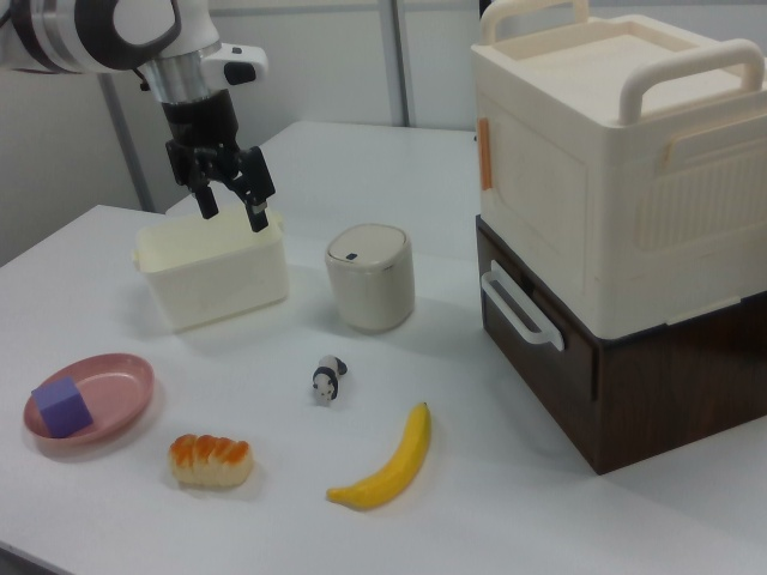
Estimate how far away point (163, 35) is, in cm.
69.5
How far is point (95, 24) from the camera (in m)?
0.647
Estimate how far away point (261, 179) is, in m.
0.834
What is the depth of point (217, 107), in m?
0.796
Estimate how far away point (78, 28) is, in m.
0.646
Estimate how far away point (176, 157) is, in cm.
88.1
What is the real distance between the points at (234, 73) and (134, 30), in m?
0.127
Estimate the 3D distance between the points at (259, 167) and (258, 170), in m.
0.005
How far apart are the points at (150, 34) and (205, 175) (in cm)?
21.0
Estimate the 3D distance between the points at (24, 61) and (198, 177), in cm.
22.4
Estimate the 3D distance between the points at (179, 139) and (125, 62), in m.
0.137
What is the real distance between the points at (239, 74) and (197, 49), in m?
0.049
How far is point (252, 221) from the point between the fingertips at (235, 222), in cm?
5.2
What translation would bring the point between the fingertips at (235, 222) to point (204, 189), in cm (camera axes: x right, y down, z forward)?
-4.0, -4.1, 0.7
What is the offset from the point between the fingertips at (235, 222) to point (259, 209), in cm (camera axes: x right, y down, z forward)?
3.8, -1.1, -4.7
